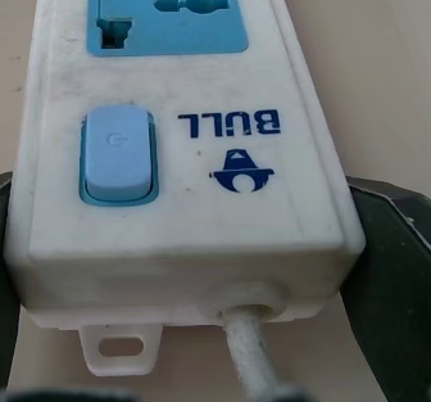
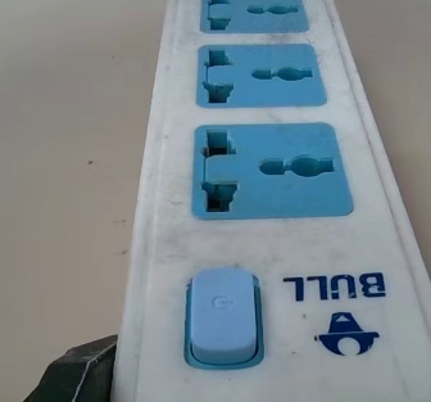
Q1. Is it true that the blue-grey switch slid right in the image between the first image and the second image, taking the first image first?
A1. yes

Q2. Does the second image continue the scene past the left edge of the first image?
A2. yes

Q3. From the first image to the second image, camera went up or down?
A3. up

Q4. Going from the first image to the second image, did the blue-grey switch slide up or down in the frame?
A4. down

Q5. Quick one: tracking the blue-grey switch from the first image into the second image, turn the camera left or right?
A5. right

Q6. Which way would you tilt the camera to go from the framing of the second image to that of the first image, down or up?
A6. down

